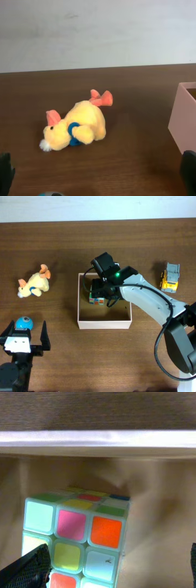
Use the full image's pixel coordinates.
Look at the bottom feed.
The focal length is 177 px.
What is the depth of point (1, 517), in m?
0.168
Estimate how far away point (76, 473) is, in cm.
14.9
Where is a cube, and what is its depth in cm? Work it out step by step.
Location: (74, 542)
Opposite edges: (22, 539), (124, 539)
Size in the image = 124 - 22 = 102 px
Real size ≈ 6.0 cm
Depth = focal length · real size / size in the image = 177 · 6.0 / 102 = 10.4 cm
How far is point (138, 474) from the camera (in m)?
0.141
